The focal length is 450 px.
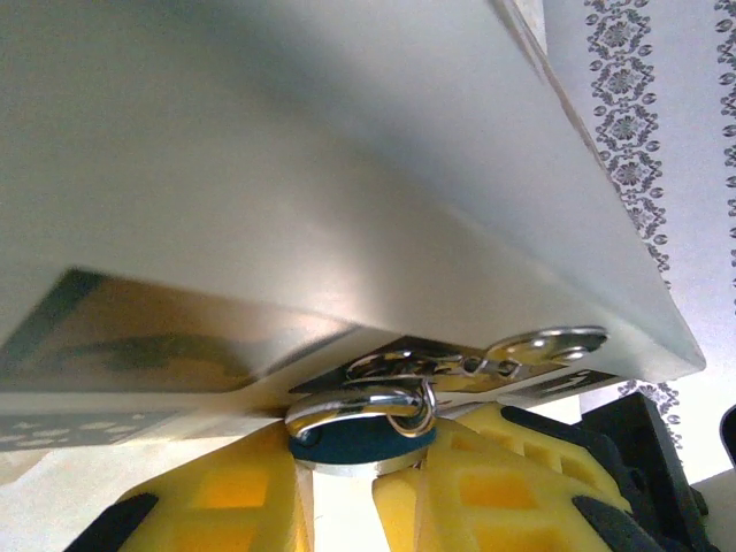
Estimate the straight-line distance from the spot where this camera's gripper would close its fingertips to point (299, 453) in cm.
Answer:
2.1

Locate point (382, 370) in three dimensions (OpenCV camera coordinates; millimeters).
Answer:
(4, 15, 77)

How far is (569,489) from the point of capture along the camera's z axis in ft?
0.213

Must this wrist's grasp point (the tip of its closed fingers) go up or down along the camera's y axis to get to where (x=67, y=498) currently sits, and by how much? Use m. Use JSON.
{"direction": "down", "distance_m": 0.030}

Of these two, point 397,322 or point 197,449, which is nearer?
point 397,322

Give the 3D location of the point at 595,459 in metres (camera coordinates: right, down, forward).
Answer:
(0.068, 0.052, 0.129)

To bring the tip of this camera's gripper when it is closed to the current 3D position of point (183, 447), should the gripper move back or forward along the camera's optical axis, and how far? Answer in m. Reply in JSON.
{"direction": "forward", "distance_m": 0.067}

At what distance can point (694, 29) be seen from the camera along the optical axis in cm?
53.2

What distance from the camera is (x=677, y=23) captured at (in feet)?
1.771

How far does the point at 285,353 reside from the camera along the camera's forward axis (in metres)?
0.064

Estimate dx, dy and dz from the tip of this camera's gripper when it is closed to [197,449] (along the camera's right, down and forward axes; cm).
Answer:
(-6.0, 2.7, 7.0)

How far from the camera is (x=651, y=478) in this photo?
140mm

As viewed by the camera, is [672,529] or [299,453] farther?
[672,529]

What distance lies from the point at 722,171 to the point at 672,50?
161mm

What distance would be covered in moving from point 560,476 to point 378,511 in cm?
6.4

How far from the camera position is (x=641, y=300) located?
0.268 feet

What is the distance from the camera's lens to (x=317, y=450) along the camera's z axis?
7.7cm

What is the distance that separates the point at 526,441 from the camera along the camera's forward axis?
0.127 meters

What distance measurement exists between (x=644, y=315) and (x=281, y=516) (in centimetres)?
7.2

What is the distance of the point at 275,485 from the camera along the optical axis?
0.068m

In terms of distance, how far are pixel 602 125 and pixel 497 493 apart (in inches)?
25.69

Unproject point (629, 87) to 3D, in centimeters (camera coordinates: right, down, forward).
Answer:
(34.7, -24.7, 57.6)

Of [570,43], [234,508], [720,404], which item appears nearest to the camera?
[234,508]

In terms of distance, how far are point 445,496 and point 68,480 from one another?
0.123m

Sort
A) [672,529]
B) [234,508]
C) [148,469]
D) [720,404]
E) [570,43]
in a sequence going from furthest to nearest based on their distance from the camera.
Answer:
[570,43] → [720,404] → [148,469] → [672,529] → [234,508]

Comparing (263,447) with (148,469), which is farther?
(148,469)

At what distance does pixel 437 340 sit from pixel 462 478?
0.88 inches
